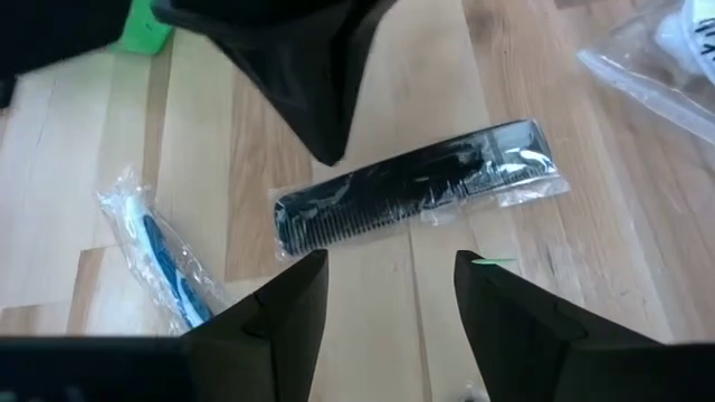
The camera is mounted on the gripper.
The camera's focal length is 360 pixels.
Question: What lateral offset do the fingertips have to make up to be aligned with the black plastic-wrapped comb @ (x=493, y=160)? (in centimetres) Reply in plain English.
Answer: I'd say 5.0 centimeters right.

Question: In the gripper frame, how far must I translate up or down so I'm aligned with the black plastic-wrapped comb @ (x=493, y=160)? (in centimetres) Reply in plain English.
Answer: Should be 1.7 centimeters up.

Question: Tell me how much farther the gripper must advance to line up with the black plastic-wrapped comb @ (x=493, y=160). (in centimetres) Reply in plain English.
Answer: 6.3 centimeters more.

